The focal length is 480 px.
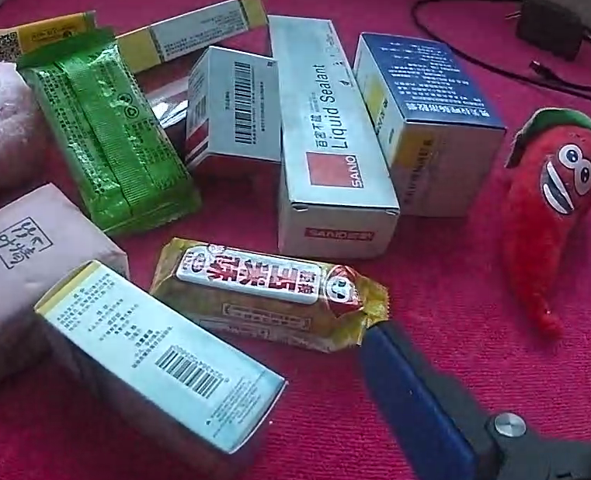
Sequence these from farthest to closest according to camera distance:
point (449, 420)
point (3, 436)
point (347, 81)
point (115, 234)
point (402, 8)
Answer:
point (402, 8) > point (347, 81) > point (115, 234) > point (3, 436) > point (449, 420)

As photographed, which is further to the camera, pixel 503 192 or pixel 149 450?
pixel 503 192

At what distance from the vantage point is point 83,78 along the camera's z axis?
0.178m

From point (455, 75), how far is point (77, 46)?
0.177 m

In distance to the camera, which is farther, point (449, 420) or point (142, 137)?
point (142, 137)

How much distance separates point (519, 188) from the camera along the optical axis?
0.670 feet

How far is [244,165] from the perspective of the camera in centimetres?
19.6

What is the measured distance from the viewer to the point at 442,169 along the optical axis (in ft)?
0.659

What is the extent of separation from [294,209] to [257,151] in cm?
3.3

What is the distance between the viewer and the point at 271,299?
15.4cm

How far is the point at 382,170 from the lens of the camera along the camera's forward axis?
192 millimetres

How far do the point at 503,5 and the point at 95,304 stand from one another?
539 millimetres

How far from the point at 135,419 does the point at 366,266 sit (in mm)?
107

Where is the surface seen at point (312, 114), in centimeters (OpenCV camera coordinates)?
(0.9, -5.6, 21.3)

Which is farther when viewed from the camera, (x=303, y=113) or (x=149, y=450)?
(x=303, y=113)

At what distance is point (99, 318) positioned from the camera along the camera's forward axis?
0.120 meters

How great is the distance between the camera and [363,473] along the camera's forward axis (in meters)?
0.139

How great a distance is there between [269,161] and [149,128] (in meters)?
0.052

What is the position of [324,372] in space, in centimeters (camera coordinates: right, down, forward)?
(1.1, 4.5, 16.1)

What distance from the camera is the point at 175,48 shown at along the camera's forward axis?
232 mm

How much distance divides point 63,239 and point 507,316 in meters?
0.176

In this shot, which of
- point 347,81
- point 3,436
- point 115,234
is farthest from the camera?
point 347,81

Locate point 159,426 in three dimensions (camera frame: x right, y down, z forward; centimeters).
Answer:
(-3.3, 5.1, 11.8)
